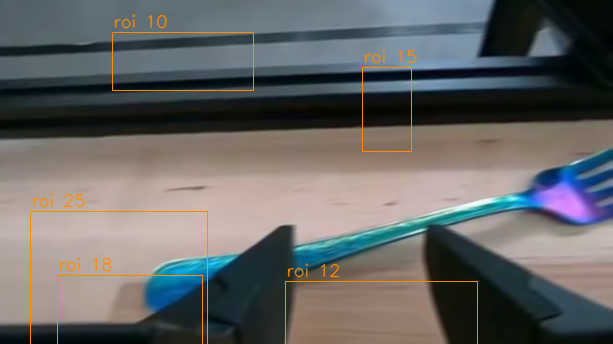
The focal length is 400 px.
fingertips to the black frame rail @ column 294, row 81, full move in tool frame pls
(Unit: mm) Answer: left 27 mm, up 29 mm and forward 104 mm
